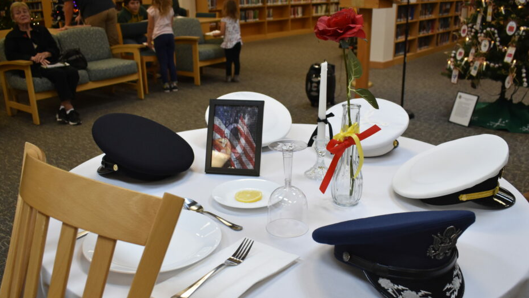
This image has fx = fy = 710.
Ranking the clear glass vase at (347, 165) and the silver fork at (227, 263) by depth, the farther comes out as the clear glass vase.
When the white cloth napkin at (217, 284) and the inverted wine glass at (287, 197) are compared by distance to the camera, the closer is the white cloth napkin.
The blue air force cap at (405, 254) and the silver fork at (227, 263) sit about 1 foot from each other.
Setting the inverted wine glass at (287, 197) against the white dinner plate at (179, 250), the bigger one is the white dinner plate.
